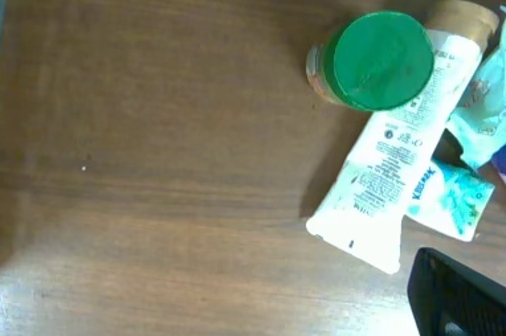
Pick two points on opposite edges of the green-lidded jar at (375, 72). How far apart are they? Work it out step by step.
Physical span ≈ 6.0 cm
Edge pixels: (351, 24), (393, 107)
Span in the image = √((393 - 351)² + (107 - 24)²) = 93 px
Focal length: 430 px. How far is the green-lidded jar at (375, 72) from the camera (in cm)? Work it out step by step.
Distance from the camera = focal length × physical span / span in the image = 430 × 6.0 / 93 = 27.7 cm
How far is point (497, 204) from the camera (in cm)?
37.0
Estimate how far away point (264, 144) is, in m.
0.369
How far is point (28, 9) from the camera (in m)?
0.361
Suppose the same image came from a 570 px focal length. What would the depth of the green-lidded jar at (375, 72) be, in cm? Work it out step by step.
Distance from the camera = focal length × physical span / span in the image = 570 × 6.0 / 93 = 36.8 cm
